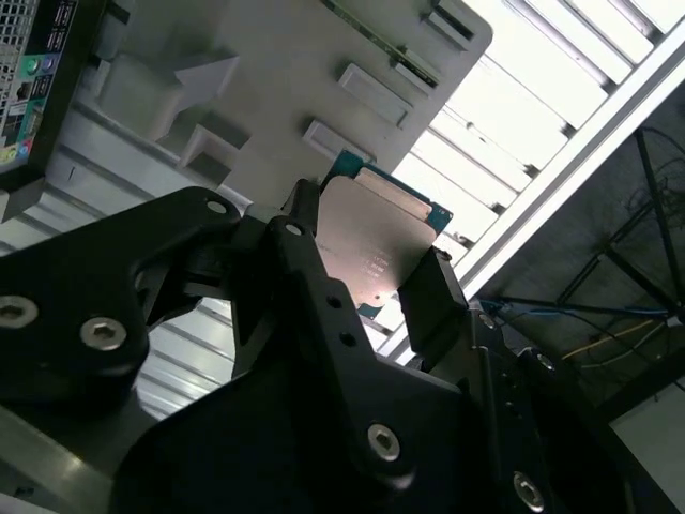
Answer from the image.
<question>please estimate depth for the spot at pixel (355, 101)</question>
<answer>About 314 mm</answer>
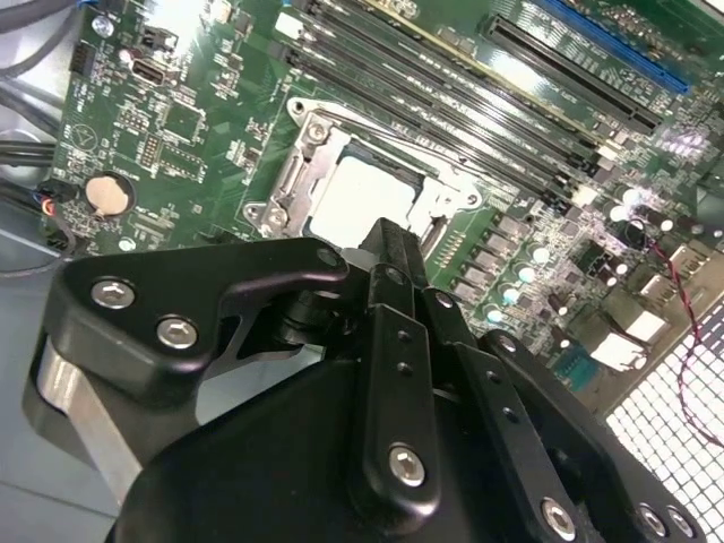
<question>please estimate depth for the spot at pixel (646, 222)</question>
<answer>About 228 mm</answer>
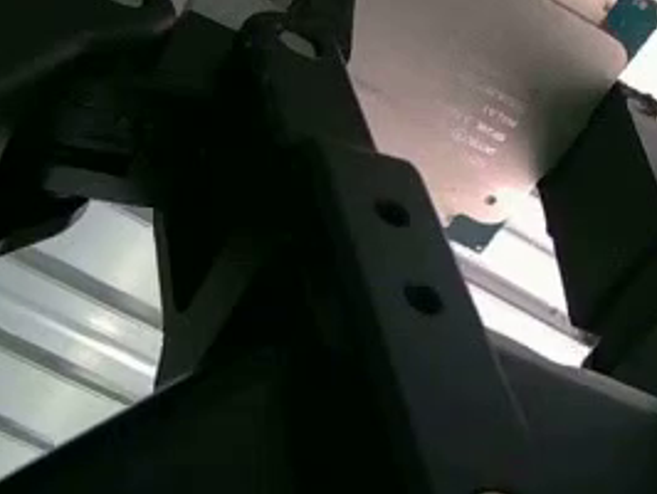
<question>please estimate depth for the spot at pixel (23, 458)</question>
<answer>About 399 mm</answer>
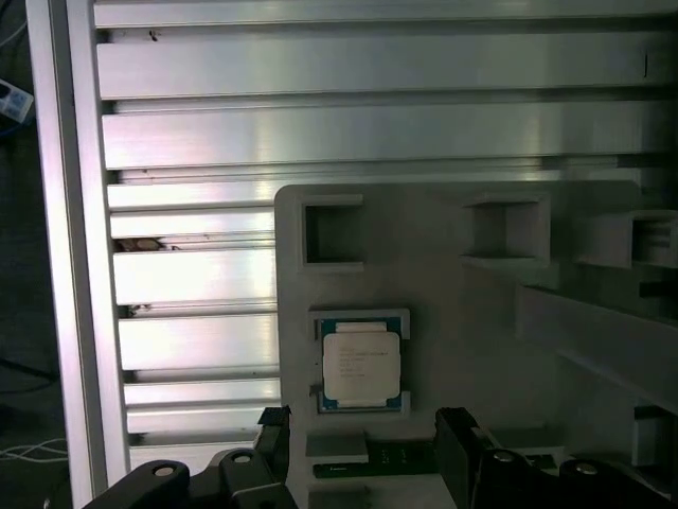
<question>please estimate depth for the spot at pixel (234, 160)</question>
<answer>About 244 mm</answer>
